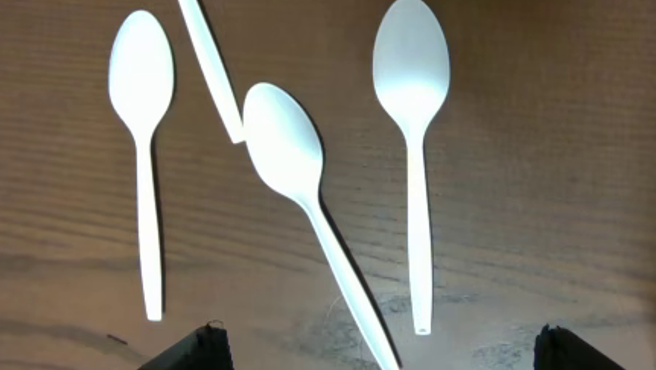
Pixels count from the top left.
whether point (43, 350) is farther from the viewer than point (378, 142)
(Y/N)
Y
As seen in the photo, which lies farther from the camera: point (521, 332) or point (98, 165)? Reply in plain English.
Point (98, 165), it's more distant.
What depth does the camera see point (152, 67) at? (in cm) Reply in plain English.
Estimated at 27.1 cm.
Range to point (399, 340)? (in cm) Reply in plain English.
I'd estimate 25.9 cm.
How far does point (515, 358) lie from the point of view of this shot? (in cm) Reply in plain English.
About 24.6 cm from the camera.
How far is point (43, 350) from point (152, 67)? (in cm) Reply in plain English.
Best guess: 18.4 cm.
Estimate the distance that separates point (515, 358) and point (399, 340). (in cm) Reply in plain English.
About 6.0 cm, straight-line.
